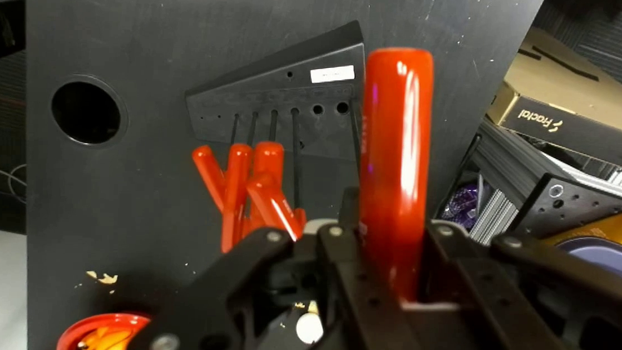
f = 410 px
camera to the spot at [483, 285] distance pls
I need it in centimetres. approx. 9.6 centimetres
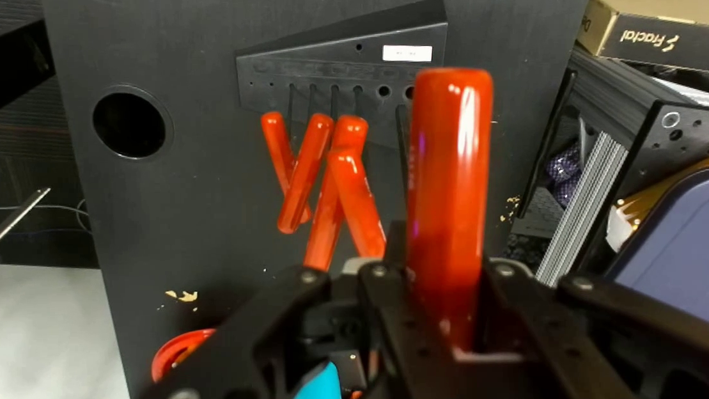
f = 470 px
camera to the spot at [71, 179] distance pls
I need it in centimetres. approx. 133.9 centimetres
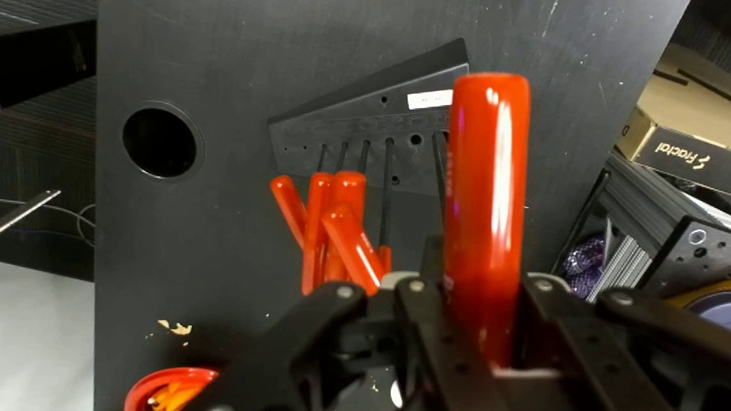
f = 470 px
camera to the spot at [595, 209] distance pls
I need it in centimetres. approx. 54.6 centimetres
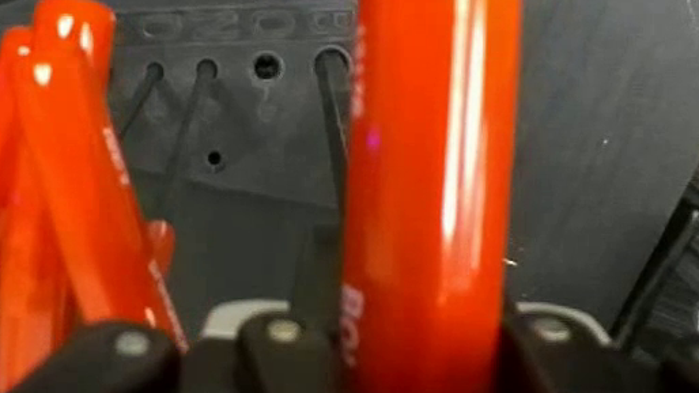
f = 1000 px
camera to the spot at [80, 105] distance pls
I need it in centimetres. approx. 17.5 centimetres
